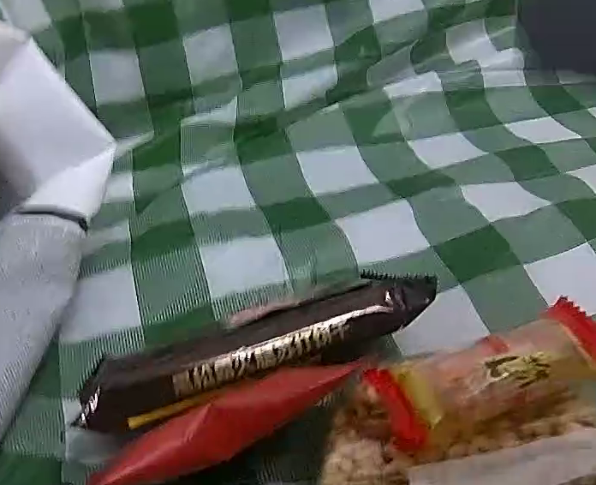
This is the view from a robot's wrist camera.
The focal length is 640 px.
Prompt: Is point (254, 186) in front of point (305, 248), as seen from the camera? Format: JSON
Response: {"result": false}

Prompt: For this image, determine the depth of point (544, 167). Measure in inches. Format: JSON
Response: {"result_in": 11.9}

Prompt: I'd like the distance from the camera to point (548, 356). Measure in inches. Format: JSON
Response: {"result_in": 6.2}

